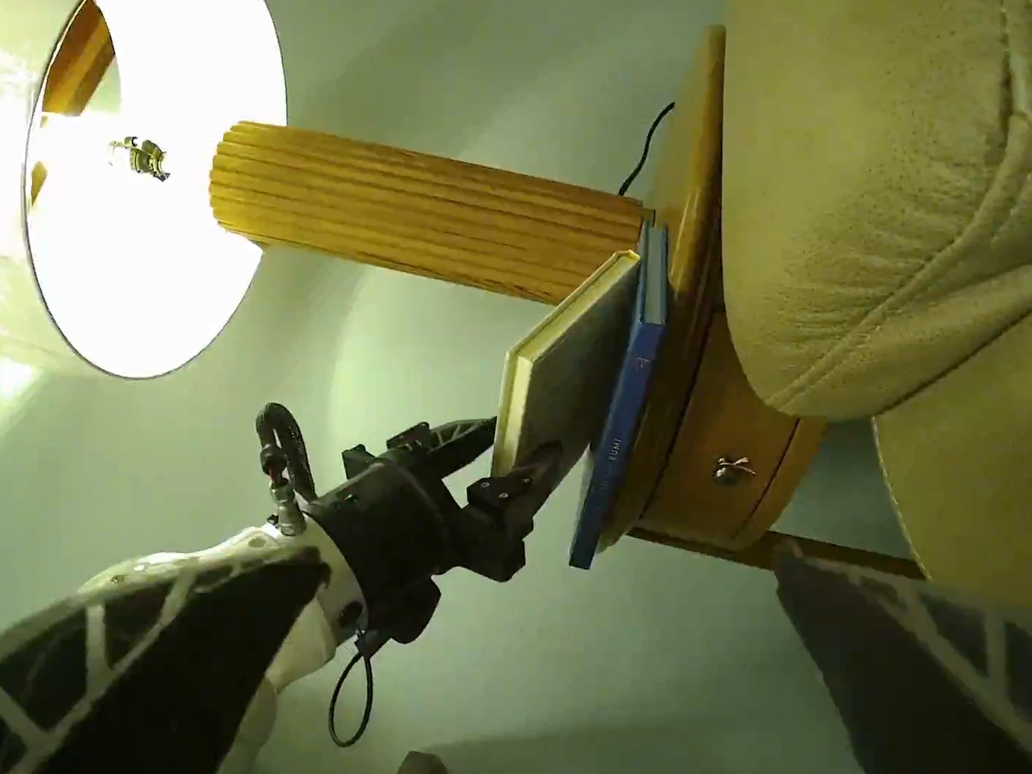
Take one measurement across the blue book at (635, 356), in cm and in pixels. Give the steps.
Physical size ≈ 24.0 cm
Endpoints: (586, 568), (665, 227)
Size in pixels = sqrt((665 - 586)^2 + (568 - 227)^2) = 350 px
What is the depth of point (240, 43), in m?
0.815
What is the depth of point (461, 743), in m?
0.875
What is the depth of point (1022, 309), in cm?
16.3
